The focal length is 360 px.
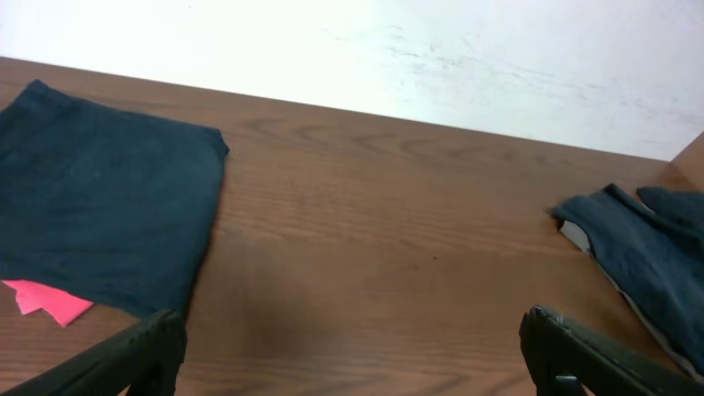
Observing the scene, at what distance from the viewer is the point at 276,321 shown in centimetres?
39.5

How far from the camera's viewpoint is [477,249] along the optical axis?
0.548 meters

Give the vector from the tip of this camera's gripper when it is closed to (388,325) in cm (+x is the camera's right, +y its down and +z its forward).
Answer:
(4.1, 11.6, 32.7)

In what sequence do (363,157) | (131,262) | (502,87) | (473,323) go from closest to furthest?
(131,262)
(473,323)
(363,157)
(502,87)

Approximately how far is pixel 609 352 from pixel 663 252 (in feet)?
2.456

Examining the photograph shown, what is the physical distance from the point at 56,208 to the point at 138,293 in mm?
118

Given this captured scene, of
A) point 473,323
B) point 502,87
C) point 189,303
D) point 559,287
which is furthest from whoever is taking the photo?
point 502,87

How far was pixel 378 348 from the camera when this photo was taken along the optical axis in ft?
1.312

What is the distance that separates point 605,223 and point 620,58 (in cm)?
36.6

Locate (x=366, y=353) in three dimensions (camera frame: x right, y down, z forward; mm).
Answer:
(13, 171, 393)

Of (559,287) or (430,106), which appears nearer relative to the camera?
(559,287)

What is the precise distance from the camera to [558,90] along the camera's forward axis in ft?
2.503

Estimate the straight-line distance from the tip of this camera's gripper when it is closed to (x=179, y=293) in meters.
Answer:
0.325

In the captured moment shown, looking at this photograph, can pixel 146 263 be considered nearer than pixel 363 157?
Yes

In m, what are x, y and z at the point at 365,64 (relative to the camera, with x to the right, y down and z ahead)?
(0.021, -0.258, 0.685)

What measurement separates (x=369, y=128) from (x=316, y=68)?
152mm

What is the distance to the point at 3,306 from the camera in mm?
342

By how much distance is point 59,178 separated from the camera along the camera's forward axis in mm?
370

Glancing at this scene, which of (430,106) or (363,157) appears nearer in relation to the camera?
(363,157)

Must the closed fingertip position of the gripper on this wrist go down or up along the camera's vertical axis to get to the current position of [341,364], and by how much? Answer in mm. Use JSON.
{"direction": "down", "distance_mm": 142}

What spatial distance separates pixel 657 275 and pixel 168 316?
2.294ft

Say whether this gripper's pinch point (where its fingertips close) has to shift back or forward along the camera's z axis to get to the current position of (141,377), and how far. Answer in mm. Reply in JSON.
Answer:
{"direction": "back", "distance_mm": 19}

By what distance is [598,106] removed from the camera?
80.1 centimetres

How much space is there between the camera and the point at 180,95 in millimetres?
654

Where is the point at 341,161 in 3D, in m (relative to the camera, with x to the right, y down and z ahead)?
(-0.023, -0.065, 0.624)

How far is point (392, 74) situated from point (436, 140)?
0.530 ft

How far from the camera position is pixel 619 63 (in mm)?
732
